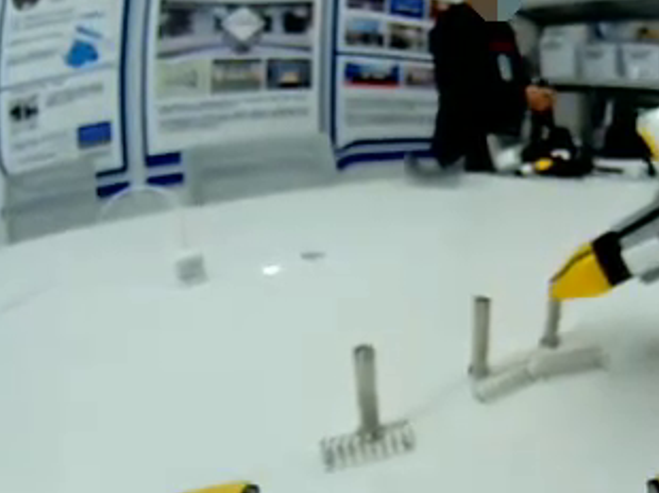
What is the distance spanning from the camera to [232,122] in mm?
2211

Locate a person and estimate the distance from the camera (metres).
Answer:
(481,73), 1.437 metres

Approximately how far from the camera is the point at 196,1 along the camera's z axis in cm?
194.3

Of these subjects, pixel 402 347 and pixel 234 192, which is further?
pixel 234 192

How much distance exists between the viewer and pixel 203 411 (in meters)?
0.287

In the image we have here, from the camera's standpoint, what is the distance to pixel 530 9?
2529mm

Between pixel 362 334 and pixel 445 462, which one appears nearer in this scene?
pixel 445 462

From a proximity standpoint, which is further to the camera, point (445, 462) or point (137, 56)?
point (137, 56)

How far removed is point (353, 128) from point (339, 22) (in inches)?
24.59

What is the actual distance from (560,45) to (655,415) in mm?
2897

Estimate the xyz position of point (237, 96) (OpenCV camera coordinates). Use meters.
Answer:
(-0.498, -0.751, 2.186)

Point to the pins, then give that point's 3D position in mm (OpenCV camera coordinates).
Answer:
(368, 387), at (20, 77, 238)

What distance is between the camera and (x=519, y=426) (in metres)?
0.238

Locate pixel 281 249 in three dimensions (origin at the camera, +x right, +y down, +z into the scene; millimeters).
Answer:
(-70, 4, 655)

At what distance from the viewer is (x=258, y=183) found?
1.204 meters

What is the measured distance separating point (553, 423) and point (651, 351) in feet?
0.461

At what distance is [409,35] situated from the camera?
251.3cm

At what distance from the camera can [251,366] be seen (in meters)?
0.340

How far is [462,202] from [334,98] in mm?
1678
